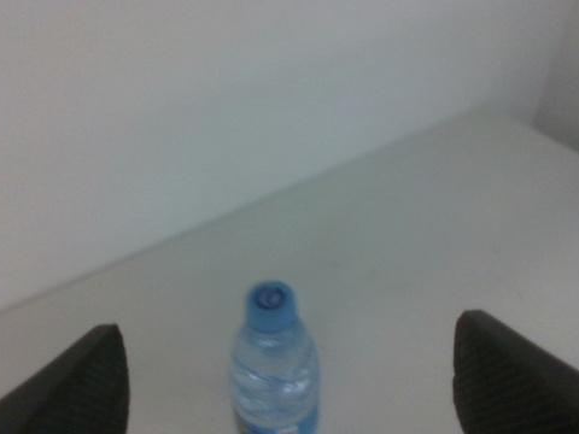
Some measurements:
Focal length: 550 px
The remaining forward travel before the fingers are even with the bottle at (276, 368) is 0.182 meters.
